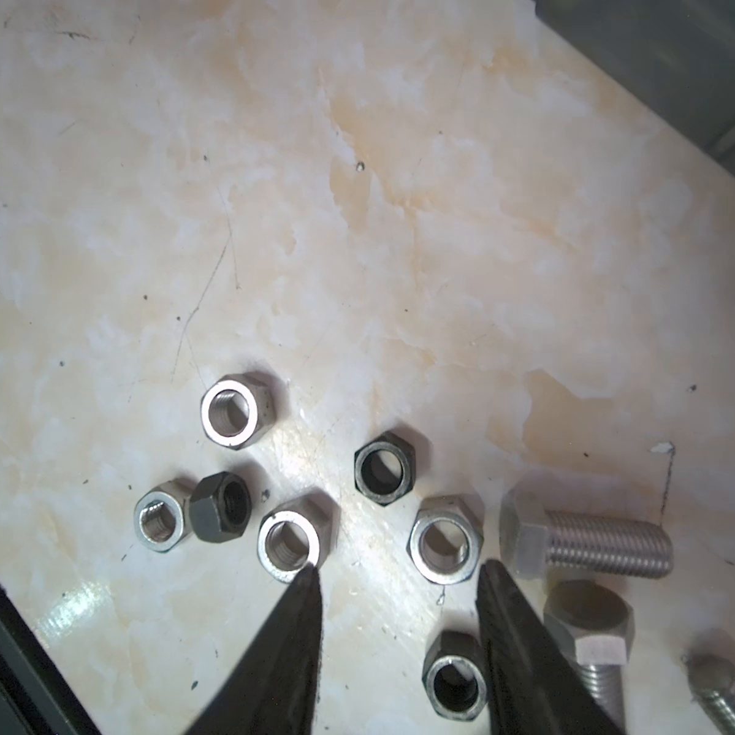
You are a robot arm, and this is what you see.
In the camera image, if the gripper moves a little to the right, is it moving toward or away from the hex nut @ (220, 499)?
(A) toward (B) away from
B
If someone looks at a mirrored copy of this photo, which side, right or left, should they search for the hex nut @ (220, 499)?
(A) right (B) left
A
